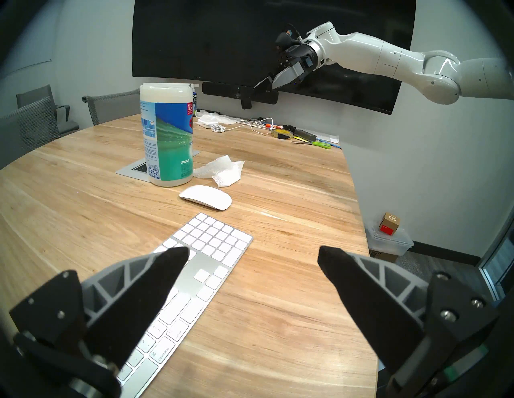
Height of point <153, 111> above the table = 7 inches.
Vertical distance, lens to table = 9 inches.
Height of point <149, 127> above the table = 5 inches.
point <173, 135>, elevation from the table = 5 inches.
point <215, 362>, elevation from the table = 0 inches.
